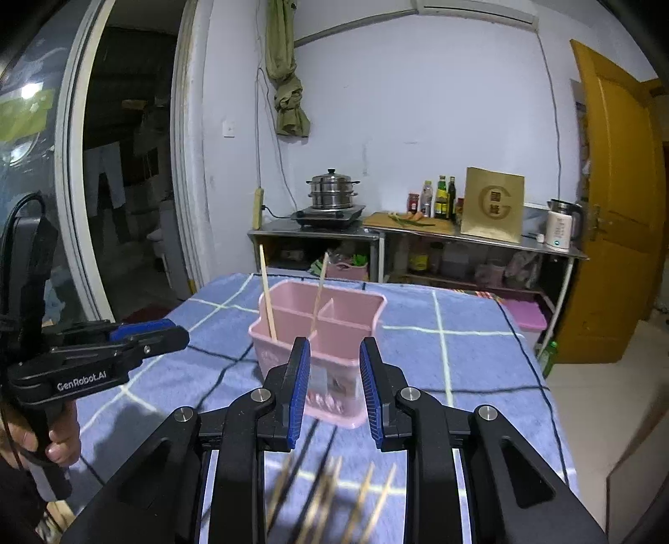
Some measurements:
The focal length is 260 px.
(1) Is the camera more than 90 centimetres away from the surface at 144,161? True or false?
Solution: true
